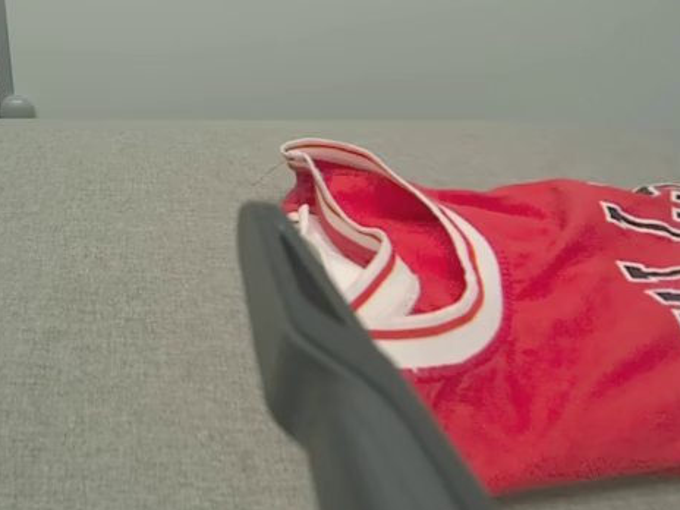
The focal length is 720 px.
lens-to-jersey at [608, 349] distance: 0.296 m.
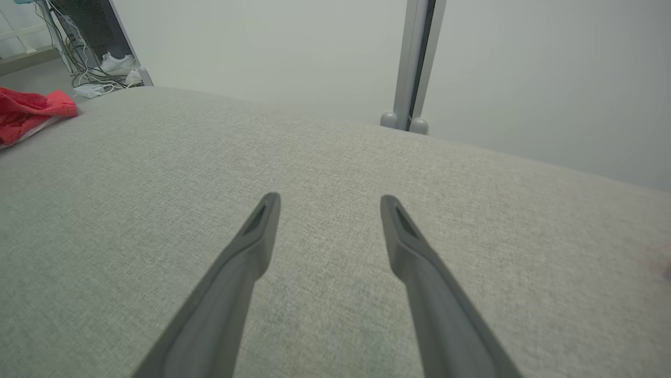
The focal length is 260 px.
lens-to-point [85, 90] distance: 1.421 m.
